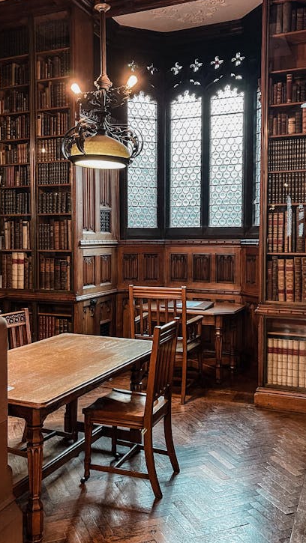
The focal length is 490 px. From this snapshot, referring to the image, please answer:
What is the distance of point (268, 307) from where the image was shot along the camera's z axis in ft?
13.6

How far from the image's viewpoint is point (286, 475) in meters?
2.97

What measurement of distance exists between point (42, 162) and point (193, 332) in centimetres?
229

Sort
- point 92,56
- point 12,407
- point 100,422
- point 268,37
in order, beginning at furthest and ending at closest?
point 92,56 → point 268,37 → point 100,422 → point 12,407

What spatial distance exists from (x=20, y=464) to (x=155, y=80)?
4524 mm

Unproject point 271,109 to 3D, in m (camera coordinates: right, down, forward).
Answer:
(1.01, -1.38, 4.17)

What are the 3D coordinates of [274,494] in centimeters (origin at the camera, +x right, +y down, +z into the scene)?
(67, 123, 276)

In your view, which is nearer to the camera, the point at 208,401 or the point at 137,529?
the point at 137,529

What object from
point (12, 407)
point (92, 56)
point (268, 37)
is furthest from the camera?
point (92, 56)

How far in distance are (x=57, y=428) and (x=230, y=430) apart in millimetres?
1282

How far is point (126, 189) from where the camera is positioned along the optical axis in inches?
228

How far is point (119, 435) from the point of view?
329cm

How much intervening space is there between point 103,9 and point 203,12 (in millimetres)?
2622

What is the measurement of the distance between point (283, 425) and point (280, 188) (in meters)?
1.92

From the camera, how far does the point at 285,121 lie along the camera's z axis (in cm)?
413

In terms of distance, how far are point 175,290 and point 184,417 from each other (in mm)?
1010

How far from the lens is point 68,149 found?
119 inches

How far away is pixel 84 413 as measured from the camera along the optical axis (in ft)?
8.95

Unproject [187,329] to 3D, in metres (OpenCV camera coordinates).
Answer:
(0.34, 0.57, 4.87)

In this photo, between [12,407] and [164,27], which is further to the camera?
[164,27]

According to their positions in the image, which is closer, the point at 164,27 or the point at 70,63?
the point at 70,63

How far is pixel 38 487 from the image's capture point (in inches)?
91.8

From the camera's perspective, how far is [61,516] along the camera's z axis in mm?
2529
